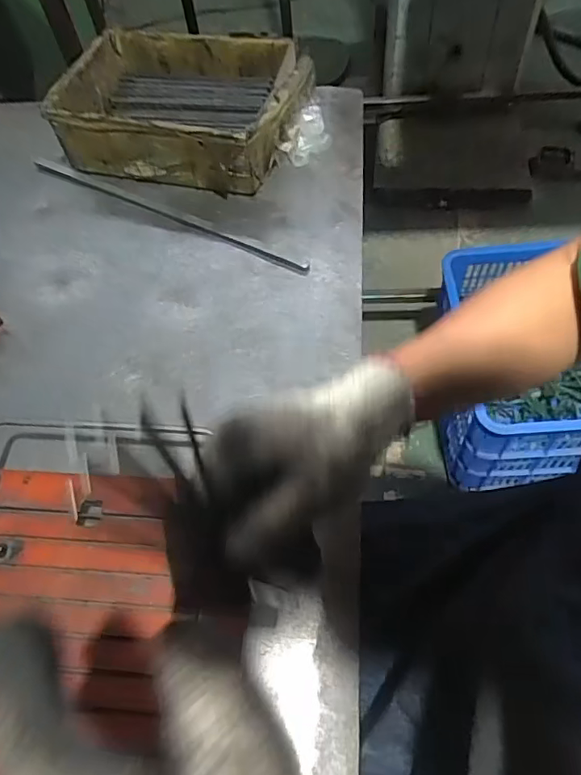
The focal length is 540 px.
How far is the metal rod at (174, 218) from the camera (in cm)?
57.1
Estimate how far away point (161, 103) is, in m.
0.564
